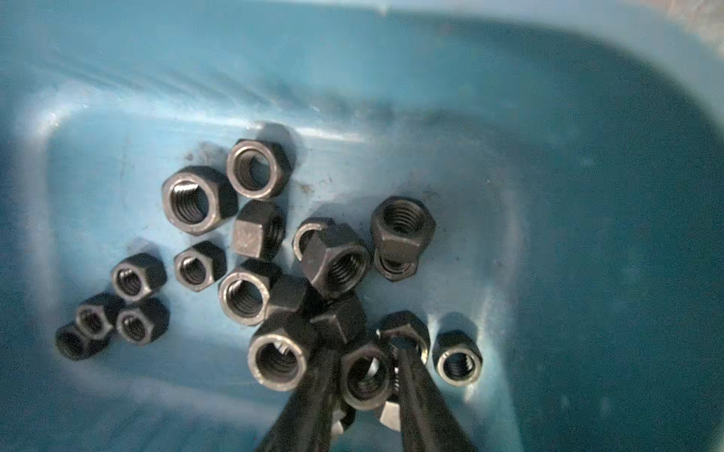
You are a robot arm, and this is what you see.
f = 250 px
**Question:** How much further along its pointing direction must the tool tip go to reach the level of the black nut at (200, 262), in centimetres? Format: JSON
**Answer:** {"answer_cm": 3}

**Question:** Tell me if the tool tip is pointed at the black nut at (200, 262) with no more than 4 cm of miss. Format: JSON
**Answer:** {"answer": false}

